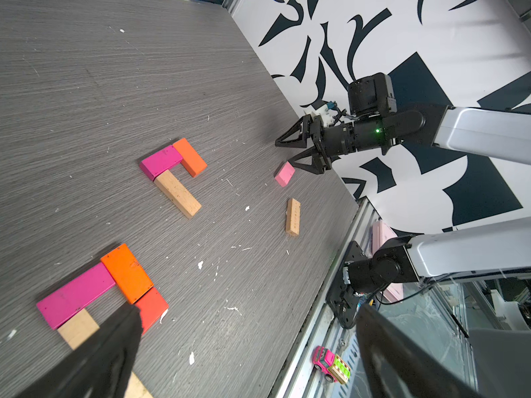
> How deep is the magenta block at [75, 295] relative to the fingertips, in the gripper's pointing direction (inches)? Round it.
~4 in
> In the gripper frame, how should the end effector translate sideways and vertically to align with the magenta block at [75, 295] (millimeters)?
left by 170 mm, down by 101 mm
